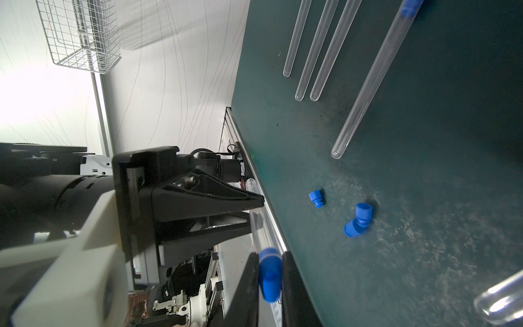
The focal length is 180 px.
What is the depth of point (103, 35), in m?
0.47
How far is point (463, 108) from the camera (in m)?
0.13
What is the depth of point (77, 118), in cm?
57.0
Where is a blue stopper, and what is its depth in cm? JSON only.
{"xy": [270, 274], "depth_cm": 8.0}
